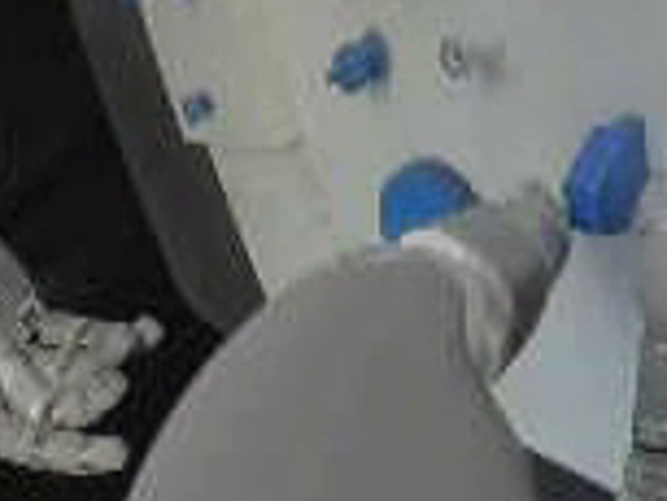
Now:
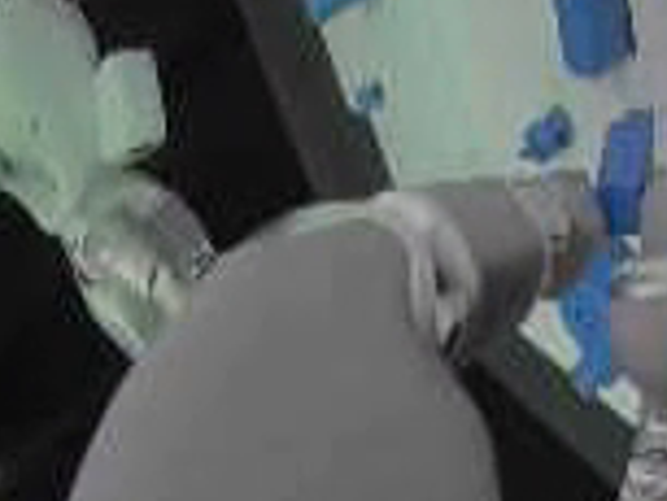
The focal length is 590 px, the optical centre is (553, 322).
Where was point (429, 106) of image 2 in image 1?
[254, 93]
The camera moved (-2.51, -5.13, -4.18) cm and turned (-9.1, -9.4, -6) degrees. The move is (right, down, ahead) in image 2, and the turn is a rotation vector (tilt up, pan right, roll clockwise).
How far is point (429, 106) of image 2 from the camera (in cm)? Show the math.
Same point in image 1: (254, 93)
Lens distortion: too large to triangulate
Depth ≈ 29.9 cm
